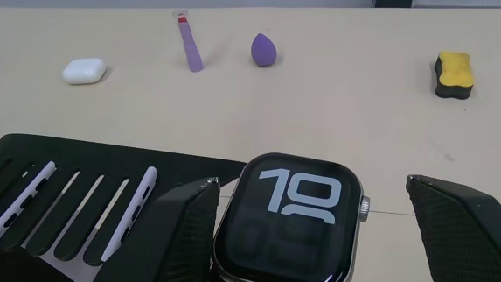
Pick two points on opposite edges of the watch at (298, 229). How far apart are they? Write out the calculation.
Actual size ≈ 3.7 cm
Endpoints: (224, 215), (357, 241)
Size in the image = √((357 − 224)² + (241 − 215)²) = 136 px
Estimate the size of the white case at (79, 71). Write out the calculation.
Actual size ≈ 6.2 cm
Endpoints: (62, 71), (106, 71)
Size in the image = 106 − 62 = 44 px
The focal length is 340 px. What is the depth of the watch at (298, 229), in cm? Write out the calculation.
Distance = focal length × actual size / size in the image = 340 × 3.7 / 136 = 9.2 cm
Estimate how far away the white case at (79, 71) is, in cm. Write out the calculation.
Distance = focal length × actual size / size in the image = 340 × 6.2 / 44 = 47.9 cm
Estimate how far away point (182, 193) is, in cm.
8.2
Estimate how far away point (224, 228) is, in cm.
9.4
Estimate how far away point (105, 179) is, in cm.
13.8
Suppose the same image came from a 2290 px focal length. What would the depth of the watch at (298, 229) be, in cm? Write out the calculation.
Distance = focal length × actual size / size in the image = 2290 × 3.7 / 136 = 62.3 cm
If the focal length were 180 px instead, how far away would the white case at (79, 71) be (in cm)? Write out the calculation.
Distance = focal length × actual size / size in the image = 180 × 6.2 / 44 = 25.4 cm
